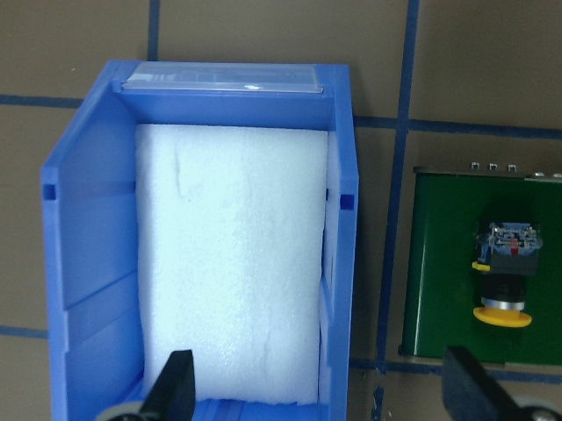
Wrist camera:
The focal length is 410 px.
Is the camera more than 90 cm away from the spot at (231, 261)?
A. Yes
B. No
B
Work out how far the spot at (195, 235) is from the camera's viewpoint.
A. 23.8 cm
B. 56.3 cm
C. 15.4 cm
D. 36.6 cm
D
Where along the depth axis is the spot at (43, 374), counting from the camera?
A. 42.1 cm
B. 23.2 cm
A
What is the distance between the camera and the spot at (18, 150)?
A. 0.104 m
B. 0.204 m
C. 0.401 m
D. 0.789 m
C
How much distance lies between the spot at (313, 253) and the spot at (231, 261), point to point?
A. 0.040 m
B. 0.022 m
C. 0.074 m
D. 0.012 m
C
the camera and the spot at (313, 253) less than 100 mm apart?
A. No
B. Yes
A
